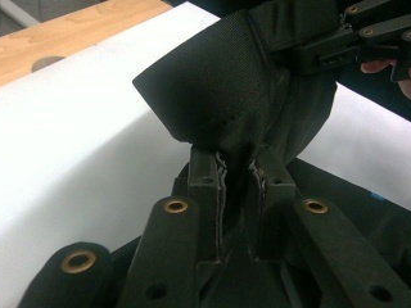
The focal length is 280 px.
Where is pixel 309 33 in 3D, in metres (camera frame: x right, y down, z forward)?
(0.064, -0.074, 0.171)

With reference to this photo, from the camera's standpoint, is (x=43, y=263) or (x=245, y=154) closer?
(x=245, y=154)

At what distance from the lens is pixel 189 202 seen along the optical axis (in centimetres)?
7.4

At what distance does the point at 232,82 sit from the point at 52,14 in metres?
1.633

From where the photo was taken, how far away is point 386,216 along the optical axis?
26.5cm

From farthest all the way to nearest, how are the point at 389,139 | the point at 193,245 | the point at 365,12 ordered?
the point at 389,139, the point at 365,12, the point at 193,245

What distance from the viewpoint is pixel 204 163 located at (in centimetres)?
9.1

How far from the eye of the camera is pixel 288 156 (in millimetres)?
164

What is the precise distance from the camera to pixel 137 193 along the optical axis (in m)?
0.226

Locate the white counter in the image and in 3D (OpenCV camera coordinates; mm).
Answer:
(40, 154), at (-138, 1, 230)

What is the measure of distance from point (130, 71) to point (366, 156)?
11.47 inches

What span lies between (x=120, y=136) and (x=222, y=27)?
0.620ft

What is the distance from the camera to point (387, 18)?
181mm

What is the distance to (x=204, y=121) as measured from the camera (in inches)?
3.76

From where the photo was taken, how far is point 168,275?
0.050m

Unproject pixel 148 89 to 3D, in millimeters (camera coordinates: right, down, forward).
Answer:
(-20, -23, 97)

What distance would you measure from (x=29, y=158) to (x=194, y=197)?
203 millimetres

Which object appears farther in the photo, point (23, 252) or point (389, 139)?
point (389, 139)

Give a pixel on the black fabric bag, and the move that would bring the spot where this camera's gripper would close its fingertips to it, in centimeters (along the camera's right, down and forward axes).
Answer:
[233,90], offset (0.1, -2.9, -1.9)
